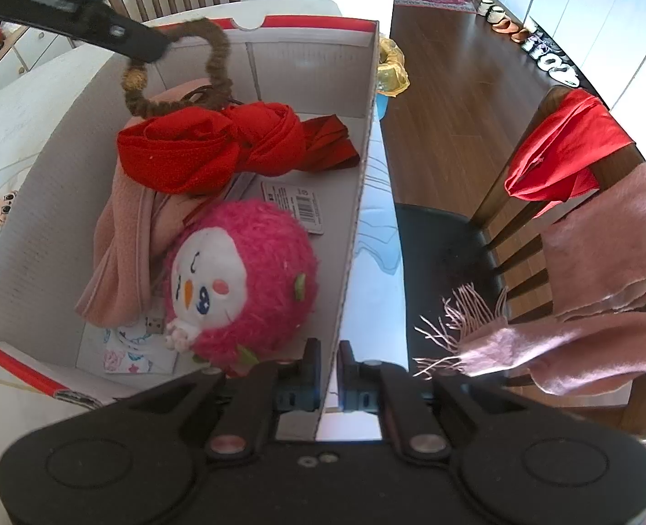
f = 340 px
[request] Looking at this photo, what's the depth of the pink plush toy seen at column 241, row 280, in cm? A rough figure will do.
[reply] The distance from the camera to the pink plush toy seen at column 241, row 280 is 15 centimeters.
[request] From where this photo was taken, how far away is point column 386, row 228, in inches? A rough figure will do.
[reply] Point column 386, row 228 has a depth from the camera of 10 inches.
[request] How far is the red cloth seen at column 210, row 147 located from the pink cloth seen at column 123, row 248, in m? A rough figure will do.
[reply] distance from the red cloth seen at column 210, row 147 to the pink cloth seen at column 123, row 248 is roughly 0.08 meters
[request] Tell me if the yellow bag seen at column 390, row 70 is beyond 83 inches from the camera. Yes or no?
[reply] no
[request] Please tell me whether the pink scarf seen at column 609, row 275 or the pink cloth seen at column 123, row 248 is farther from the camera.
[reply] Of the pink scarf seen at column 609, row 275 and the pink cloth seen at column 123, row 248, the more remote from the camera is the pink scarf.
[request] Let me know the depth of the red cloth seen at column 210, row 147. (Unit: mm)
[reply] Measured from the camera, the red cloth seen at column 210, row 147 is 166 millimeters away.
